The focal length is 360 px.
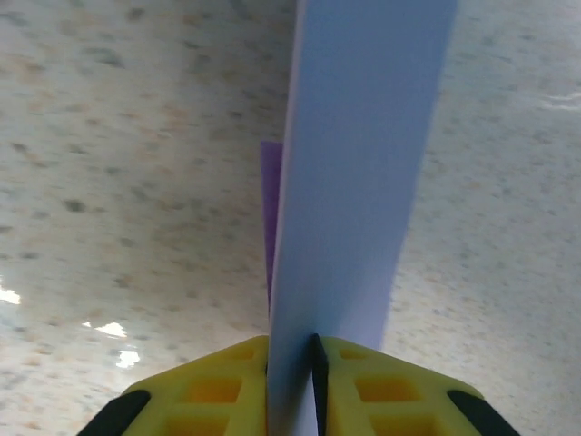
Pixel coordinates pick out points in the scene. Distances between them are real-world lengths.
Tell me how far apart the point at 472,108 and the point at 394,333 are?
10.4 centimetres

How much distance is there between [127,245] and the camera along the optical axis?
0.319 ft

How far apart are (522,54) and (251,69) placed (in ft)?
0.411

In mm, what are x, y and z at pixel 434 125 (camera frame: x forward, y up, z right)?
(139, 38, 56)

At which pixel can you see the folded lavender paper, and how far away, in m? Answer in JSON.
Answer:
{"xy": [363, 182], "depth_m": 0.121}

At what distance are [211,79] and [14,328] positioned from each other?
3.24 inches

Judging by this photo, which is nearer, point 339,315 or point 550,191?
point 339,315

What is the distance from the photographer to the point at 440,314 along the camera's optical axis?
177 millimetres

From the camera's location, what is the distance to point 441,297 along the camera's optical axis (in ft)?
0.569

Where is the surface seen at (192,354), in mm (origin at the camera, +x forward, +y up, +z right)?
(116, -44, -33)

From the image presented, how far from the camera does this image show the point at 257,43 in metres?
0.098

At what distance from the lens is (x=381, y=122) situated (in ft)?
0.394

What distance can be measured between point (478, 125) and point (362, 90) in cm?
7.1

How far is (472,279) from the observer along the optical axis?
0.182 meters

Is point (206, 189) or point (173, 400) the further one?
point (206, 189)

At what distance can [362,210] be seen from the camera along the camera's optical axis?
124mm

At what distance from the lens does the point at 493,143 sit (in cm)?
15.9

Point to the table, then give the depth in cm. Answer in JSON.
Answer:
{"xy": [109, 136], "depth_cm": 8.8}
